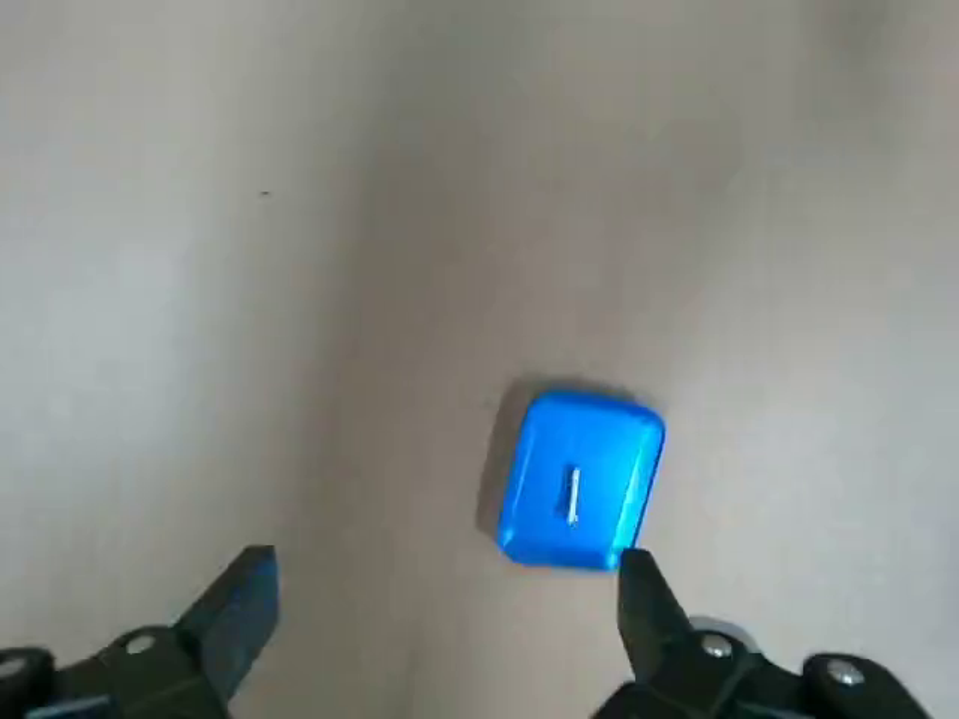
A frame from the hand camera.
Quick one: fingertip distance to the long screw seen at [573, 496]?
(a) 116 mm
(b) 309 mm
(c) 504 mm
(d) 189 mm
(d) 189 mm
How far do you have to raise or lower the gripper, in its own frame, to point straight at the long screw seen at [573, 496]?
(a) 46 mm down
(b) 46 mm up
(a) 46 mm down
